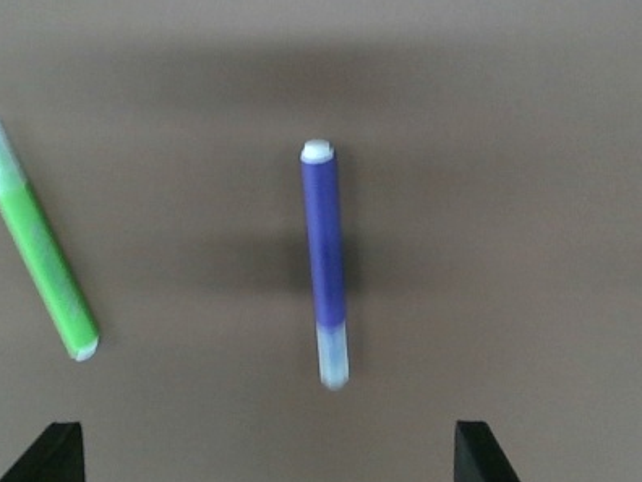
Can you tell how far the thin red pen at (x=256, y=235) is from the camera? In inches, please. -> I can't answer that: there isn't a thin red pen in the photo.
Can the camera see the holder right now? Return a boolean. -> False
Does pixel (x=73, y=202) fall at a range of less than 20 inches from the camera? Return a boolean. -> True
From where this photo was taken, how far away is the purple pen at (x=326, y=263)? In inches, please. -> 12.2 inches
How far is pixel (x=177, y=377) from pixel (x=370, y=304)? In inches, please. -> 4.5 inches
